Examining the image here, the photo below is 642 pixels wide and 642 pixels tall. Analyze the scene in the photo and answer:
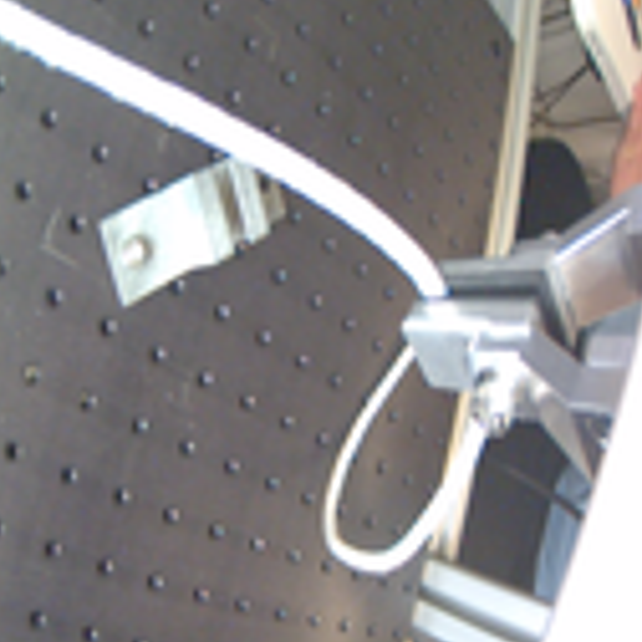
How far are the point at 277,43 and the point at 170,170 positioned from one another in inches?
3.19

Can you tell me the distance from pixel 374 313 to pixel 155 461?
0.468 ft

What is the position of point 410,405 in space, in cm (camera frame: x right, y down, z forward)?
(5.6, 3.9, 33.5)

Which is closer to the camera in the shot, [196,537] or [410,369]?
[196,537]

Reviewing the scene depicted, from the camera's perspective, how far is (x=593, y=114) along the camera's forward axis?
1085 mm

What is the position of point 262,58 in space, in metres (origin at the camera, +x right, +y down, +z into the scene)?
(-0.030, -0.100, 0.263)

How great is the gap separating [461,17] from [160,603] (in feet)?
1.139

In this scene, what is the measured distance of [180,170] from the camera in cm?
23.8

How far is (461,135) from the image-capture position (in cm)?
36.5

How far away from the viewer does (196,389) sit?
0.802 feet

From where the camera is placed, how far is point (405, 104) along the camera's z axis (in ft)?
1.078

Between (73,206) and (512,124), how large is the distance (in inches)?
13.81

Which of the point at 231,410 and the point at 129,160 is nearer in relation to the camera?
the point at 129,160

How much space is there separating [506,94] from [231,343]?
286mm

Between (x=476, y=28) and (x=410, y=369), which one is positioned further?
(x=476, y=28)

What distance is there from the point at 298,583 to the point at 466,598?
0.130m

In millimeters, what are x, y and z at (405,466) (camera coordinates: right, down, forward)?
(53, 68, 334)

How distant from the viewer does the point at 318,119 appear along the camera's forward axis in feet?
0.940

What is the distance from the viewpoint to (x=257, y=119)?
0.262 meters

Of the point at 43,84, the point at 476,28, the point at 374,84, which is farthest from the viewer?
the point at 476,28

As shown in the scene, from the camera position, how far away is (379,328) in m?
0.317

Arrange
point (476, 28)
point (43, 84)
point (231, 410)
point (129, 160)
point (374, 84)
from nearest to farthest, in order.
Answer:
point (43, 84) → point (129, 160) → point (231, 410) → point (374, 84) → point (476, 28)

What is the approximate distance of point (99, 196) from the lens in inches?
8.44
